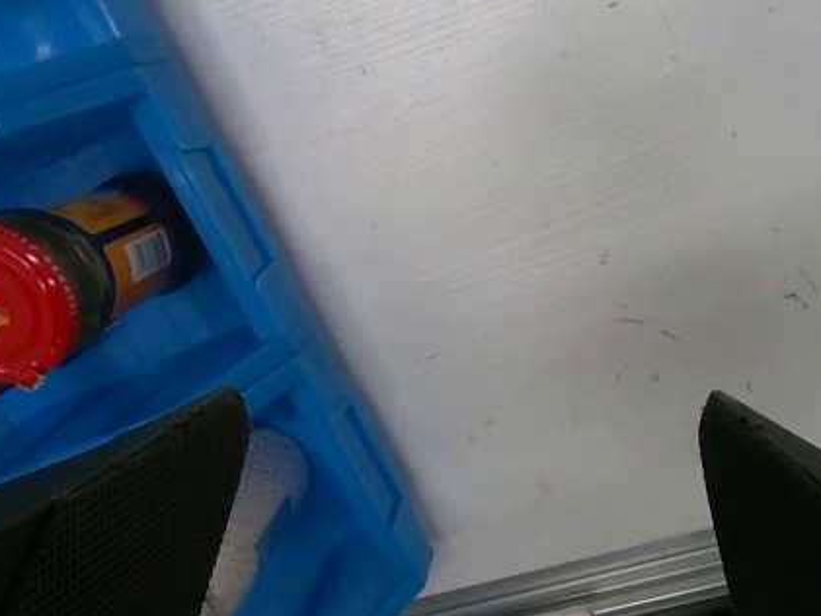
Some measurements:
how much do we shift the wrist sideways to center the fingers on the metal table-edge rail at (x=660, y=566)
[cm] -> right: 10.2cm
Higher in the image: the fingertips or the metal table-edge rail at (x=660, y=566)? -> the fingertips
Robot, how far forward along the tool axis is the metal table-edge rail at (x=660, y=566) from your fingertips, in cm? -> 10.1cm
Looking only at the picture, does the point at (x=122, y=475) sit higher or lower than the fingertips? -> lower
